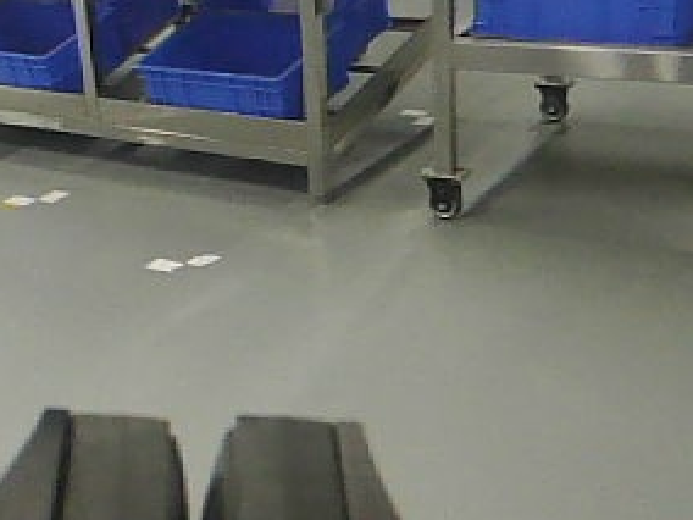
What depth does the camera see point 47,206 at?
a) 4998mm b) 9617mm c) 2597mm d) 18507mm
c)
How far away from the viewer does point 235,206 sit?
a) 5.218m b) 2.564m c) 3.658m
b)
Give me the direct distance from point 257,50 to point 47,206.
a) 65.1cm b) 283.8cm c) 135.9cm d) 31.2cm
a)
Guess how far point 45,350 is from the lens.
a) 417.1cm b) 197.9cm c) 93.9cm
b)
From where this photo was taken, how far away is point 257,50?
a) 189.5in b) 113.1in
b)
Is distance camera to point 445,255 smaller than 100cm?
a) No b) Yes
a)
